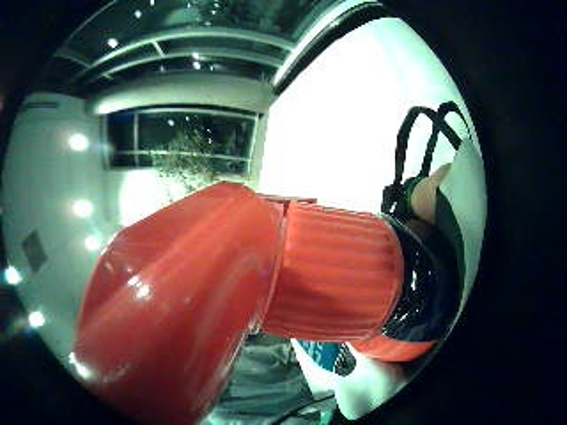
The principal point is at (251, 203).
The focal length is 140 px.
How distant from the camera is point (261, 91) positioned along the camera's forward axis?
6.278ft

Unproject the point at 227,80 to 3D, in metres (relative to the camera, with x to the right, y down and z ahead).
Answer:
(-0.383, -1.999, 1.715)

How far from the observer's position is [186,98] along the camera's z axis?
1.778m

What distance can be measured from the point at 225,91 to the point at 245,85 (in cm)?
33.6

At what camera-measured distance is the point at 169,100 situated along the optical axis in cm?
171.9

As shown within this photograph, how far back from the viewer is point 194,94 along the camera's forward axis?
5.785ft

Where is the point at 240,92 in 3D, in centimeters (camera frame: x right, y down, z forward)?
(-18.7, -185.2, 188.8)

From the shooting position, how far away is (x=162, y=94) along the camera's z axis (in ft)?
5.267

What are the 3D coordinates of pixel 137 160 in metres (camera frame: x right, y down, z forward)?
(-2.891, -1.095, 2.729)

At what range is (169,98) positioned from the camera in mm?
1695

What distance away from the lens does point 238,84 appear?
1.782 metres

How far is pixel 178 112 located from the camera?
2.584 meters

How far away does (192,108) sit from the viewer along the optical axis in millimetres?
2606
